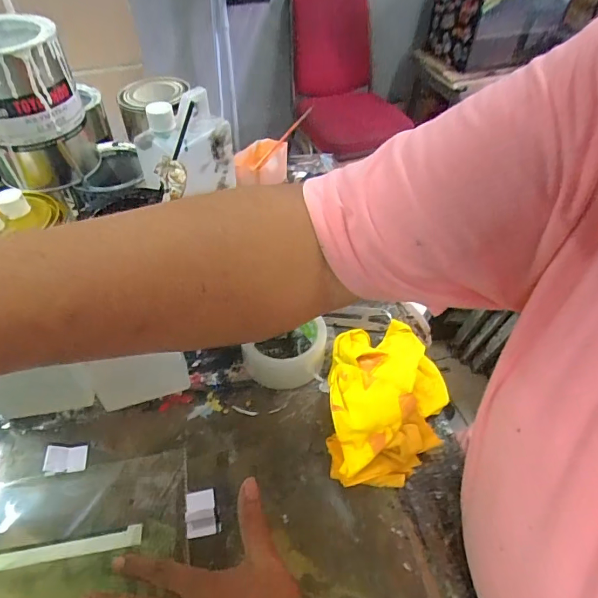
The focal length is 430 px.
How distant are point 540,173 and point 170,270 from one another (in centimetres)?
18.3

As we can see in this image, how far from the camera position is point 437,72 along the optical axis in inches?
70.23

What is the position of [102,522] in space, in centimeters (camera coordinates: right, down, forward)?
(-18.3, 20.7, 39.1)

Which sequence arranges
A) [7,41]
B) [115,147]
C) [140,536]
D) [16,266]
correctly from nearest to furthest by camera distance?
[16,266]
[140,536]
[7,41]
[115,147]

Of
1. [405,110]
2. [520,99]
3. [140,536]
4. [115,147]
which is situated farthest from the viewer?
[405,110]

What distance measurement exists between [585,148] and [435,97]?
187.8 cm

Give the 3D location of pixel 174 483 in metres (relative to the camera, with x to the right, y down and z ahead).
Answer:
(-0.122, 0.179, 0.412)

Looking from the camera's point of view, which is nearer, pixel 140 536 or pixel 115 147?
pixel 140 536

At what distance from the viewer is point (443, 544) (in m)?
0.390

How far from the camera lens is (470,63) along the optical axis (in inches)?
82.51

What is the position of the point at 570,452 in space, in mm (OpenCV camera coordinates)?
(146, 83, 236)

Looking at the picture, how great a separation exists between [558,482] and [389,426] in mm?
186

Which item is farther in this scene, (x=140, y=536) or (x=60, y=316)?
(x=140, y=536)

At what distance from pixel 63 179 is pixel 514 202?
1.527 feet

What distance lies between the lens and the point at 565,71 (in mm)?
211

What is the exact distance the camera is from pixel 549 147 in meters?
0.212

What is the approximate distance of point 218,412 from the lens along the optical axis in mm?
472

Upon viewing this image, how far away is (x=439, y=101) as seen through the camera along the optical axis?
1881 mm

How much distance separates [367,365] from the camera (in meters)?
0.475

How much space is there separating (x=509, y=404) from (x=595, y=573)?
94 mm

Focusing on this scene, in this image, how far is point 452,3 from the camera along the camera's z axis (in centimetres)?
192.0

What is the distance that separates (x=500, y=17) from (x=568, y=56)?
222.6cm
